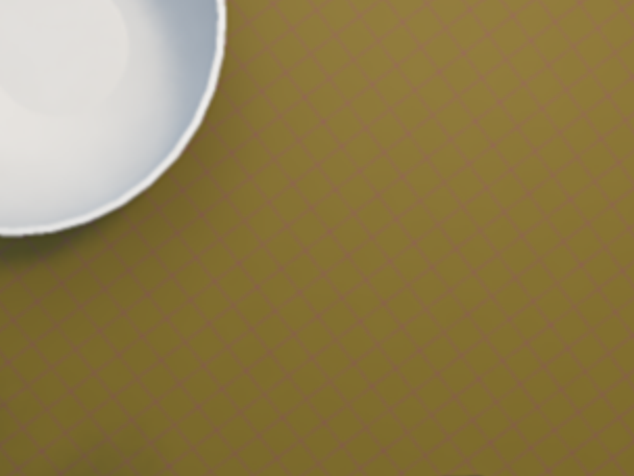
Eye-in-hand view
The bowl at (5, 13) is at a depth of 14 inches.
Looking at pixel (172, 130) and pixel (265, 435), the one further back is pixel (265, 435).
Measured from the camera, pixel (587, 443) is 16 inches away.
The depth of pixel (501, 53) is 15 inches.
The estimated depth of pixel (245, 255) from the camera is 15 inches.
